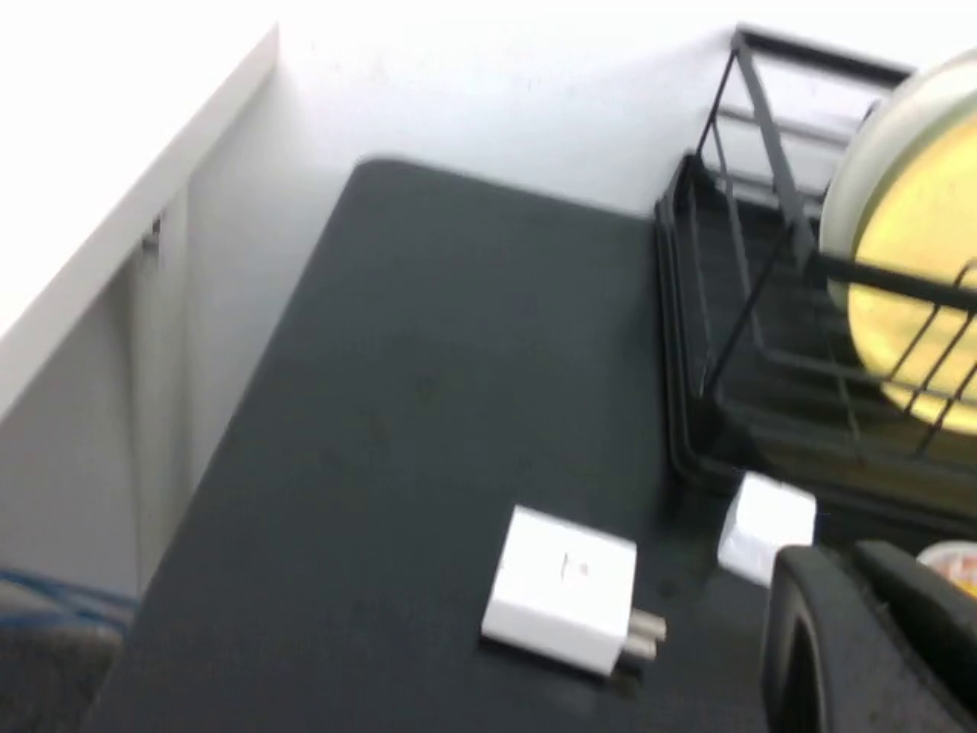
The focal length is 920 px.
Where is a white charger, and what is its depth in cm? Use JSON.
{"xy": [564, 590], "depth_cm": 35.5}
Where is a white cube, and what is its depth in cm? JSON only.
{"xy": [767, 527], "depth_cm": 41.5}
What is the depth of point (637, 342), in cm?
56.5
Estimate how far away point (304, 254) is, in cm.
77.4
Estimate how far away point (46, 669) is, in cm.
110.9
